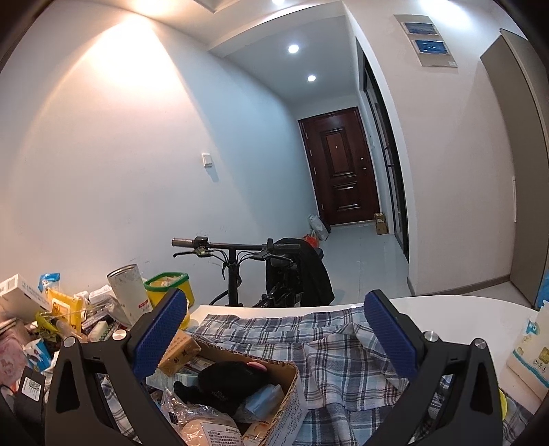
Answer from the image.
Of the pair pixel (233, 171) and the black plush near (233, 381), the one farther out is pixel (233, 171).
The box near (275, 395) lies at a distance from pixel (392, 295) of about 167.4cm.
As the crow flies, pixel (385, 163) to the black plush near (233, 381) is 307.8cm.
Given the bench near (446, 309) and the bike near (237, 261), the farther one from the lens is the bike.
